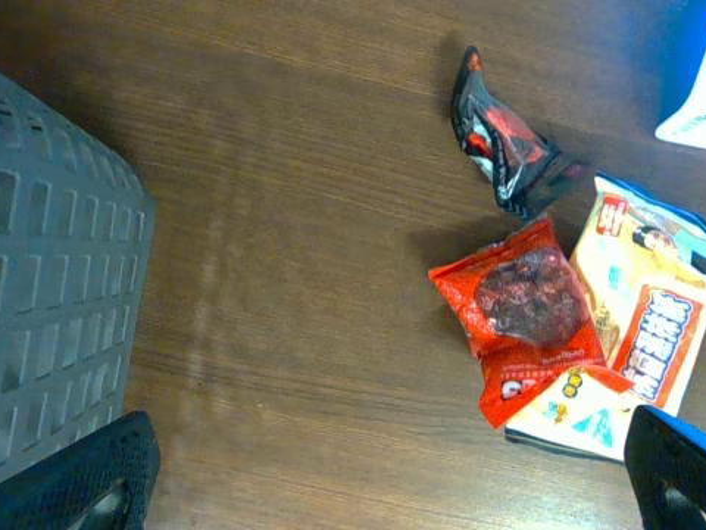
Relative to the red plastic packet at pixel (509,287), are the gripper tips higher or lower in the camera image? Lower
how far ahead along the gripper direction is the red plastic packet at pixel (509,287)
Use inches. 9.5 in
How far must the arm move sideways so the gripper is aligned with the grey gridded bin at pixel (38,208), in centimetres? Left 16.7 cm
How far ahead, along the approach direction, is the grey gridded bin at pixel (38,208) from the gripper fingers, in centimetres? 14.0 cm
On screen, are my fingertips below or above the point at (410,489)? Above
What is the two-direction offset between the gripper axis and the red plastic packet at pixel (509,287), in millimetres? Right 85 mm and down 99 mm
